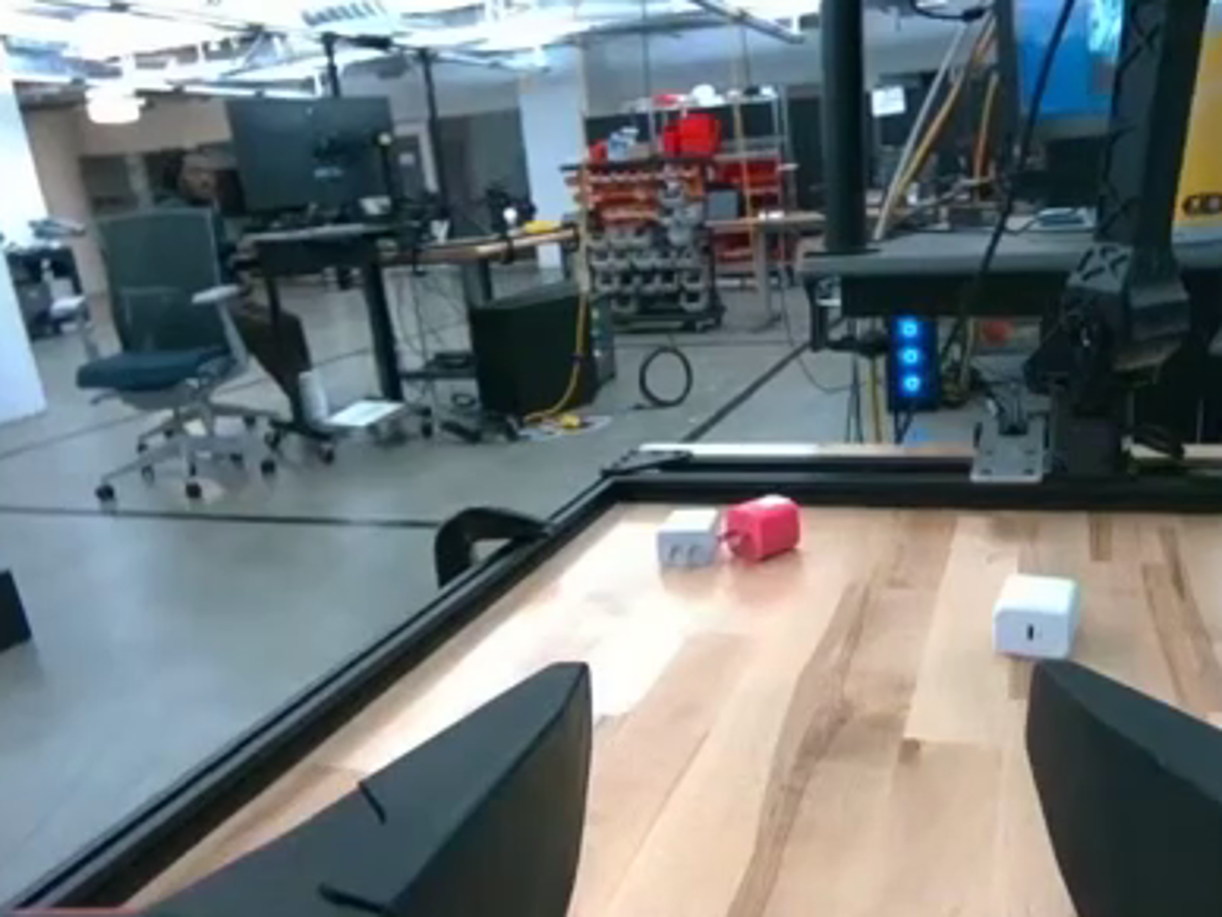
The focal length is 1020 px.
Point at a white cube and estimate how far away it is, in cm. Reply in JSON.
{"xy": [1040, 600], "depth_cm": 52.2}
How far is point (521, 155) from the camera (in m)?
4.89
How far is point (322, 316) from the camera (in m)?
4.67
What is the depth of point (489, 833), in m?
0.07
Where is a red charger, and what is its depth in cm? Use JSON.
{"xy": [760, 524], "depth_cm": 67.5}
